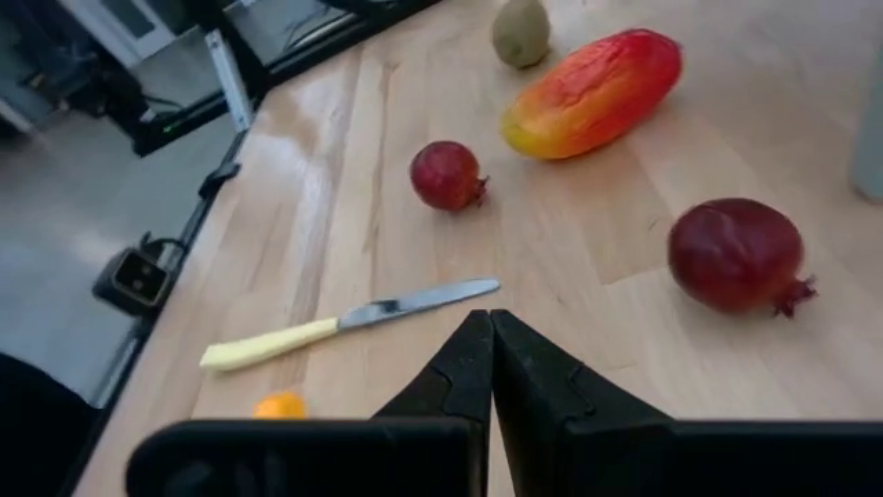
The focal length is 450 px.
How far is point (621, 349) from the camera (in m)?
0.209
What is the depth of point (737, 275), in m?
0.173
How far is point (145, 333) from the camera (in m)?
0.405
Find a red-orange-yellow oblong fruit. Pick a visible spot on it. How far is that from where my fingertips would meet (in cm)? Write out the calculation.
Where the fingertips would meet: pixel (486, 324), depth ≈ 10.9 cm
Red-orange-yellow oblong fruit: pixel (602, 90), depth ≈ 27.3 cm
Ahead = object depth - fingertip depth = 27.3 - 10.9 = 16.4 cm
Right of the fingertips ≈ 8.7 cm
Down from the fingertips ≈ -11.6 cm
Straight-line distance = √(ahead² + right² + down²) = √(16.4² + 8.7² + (-11.6)²) = 21.9 cm
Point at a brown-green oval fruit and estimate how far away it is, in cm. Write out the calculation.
Pixel: (522, 28)
Opposite edges: (493, 34), (549, 34)
Apparent size = 549 - 493 = 56 px
Actual size ≈ 5.0 cm
Distance = focal length × actual size / apparent size = 450 × 5.0 / 56 = 40.2 cm
